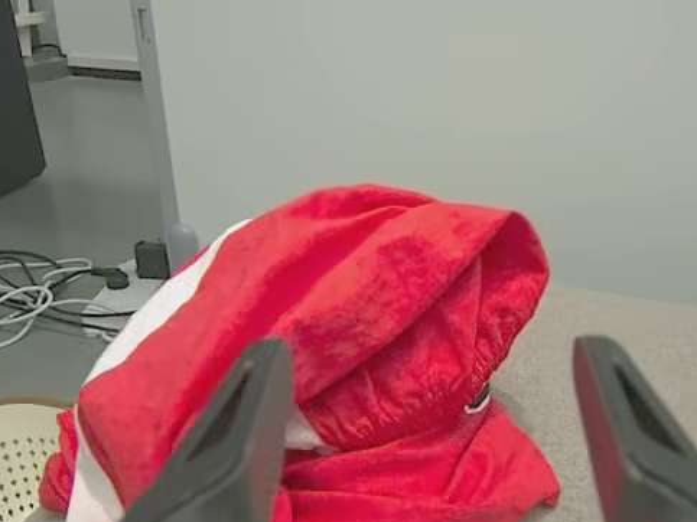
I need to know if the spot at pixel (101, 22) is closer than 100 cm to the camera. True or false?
false

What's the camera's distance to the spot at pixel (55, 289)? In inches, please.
51.4 in

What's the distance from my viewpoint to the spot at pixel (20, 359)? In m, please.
1.117 m

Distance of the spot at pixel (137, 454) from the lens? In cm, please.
24.4 cm

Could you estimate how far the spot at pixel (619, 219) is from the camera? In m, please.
0.741 m

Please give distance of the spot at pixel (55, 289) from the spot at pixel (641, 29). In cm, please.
105.1 cm

